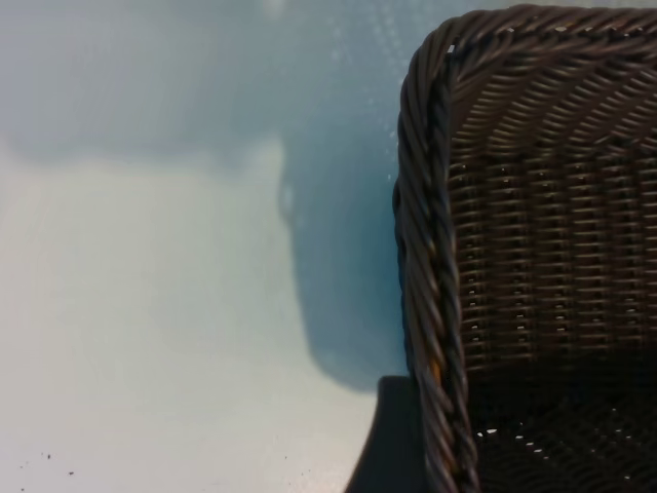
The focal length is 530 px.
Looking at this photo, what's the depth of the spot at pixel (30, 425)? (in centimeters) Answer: roughly 26.9 cm
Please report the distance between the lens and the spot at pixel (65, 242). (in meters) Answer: roughly 0.278 m
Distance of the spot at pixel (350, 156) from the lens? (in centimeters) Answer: roughly 32.3 cm
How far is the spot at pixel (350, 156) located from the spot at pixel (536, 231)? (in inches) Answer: roughly 4.9 in
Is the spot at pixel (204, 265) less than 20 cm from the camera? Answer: nope
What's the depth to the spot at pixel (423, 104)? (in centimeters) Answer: roughly 21.8 cm
